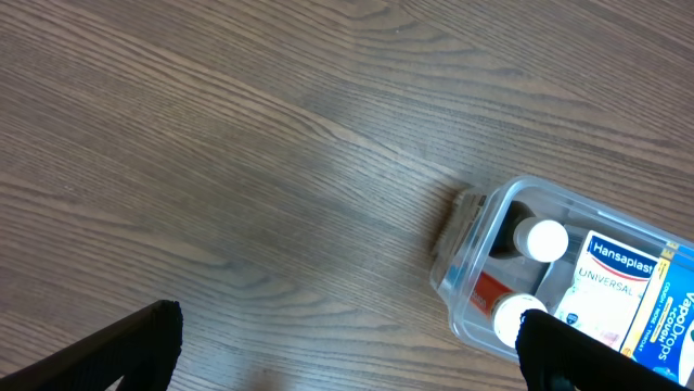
Along the camera's viewing axis, the point at (569, 262) is 36.6 centimeters out.
The z-distance from the camera to the point at (54, 136) is 31.8 centimeters.
The point at (78, 49) is at a depth of 31.5 centimeters.
In the real scene, the point at (483, 172) and the point at (306, 223) are separated by 18.3 centimeters, point to point.
The point at (483, 172) is at a depth of 35.3 centimeters.
The segment joining the point at (569, 262) and the point at (11, 250) has a length of 54.5 centimeters.
From the viewpoint of this photo, the point at (11, 250) is 32.2 centimeters away.
